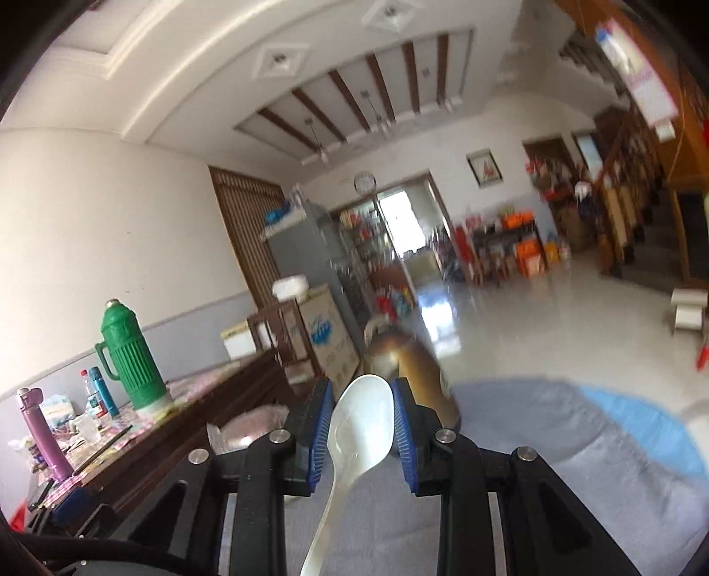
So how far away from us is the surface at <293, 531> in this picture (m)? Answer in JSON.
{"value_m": 0.31}
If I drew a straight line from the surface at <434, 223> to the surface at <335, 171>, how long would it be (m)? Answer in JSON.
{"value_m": 1.91}
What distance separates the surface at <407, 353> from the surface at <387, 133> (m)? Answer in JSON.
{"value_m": 4.19}
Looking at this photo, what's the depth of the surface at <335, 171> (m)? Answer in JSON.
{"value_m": 4.23}
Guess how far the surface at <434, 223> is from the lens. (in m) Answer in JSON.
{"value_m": 4.29}
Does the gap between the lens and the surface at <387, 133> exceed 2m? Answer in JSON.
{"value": true}
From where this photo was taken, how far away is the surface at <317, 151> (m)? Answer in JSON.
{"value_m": 3.48}
